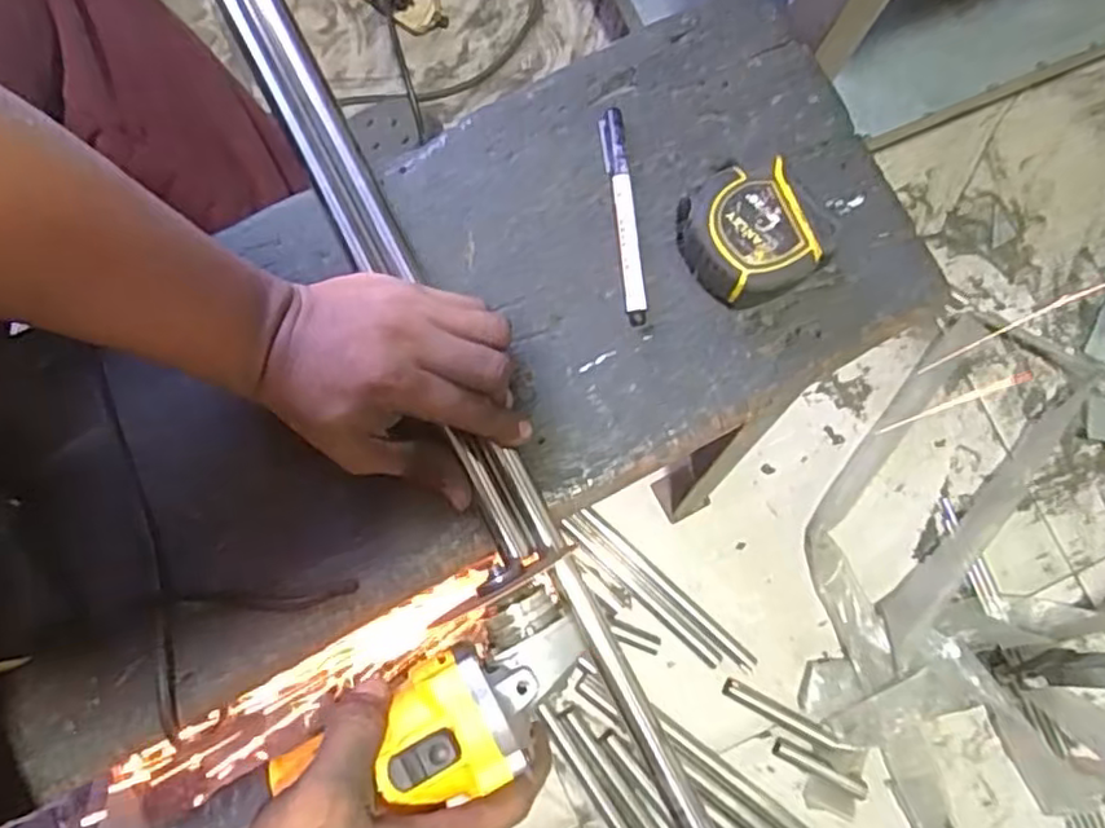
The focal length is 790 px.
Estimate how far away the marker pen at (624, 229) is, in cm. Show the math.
Edges: (608, 108), (640, 326)
Real size across the view ~ 13.3 cm
Size in the image = sqrt((640 - 608)**2 + (326 - 108)**2) = 220 px
Distance = focal length * real size / size in the image = 790 * 13.3 / 220 = 47.8 cm
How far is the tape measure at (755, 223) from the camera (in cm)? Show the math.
Edges: (693, 276), (804, 193)
Real size across the view ~ 8.1 cm
Size in the image = sqrt((804 - 693)**2 + (276 - 193)**2) = 139 px
Distance = focal length * real size / size in the image = 790 * 8.1 / 139 = 46.0 cm
